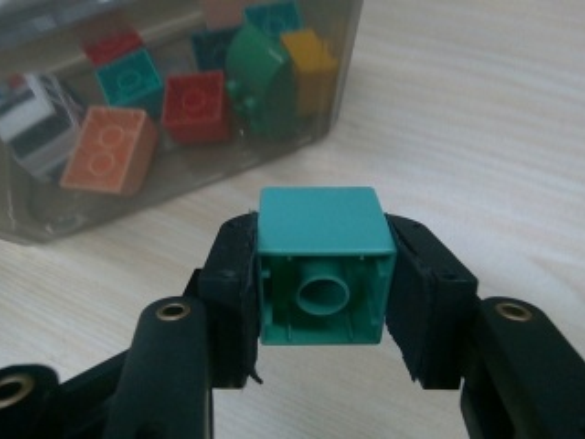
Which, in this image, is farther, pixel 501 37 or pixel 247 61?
pixel 501 37

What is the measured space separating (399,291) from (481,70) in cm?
20.0

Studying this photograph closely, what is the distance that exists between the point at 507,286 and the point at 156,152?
17.2cm

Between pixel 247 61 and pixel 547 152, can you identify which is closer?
pixel 247 61

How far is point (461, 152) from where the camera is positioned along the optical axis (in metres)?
0.215

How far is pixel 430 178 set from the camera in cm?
21.1

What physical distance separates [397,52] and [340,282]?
0.199 metres

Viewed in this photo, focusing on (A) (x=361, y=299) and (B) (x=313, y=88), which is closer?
(A) (x=361, y=299)

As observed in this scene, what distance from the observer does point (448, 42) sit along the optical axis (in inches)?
9.63

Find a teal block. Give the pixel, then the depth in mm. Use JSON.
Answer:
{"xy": [322, 266], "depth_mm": 95}

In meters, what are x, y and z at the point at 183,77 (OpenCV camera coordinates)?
(-0.037, -0.049, 0.135)

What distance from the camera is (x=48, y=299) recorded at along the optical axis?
7.96 inches

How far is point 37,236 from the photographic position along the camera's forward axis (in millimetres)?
202

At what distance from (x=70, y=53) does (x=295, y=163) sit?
132 mm

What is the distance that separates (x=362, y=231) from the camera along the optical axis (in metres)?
0.096

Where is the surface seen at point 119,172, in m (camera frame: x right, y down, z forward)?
(-0.077, -0.021, 0.174)

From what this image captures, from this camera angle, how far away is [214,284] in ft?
0.242

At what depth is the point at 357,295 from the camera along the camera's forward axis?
105mm
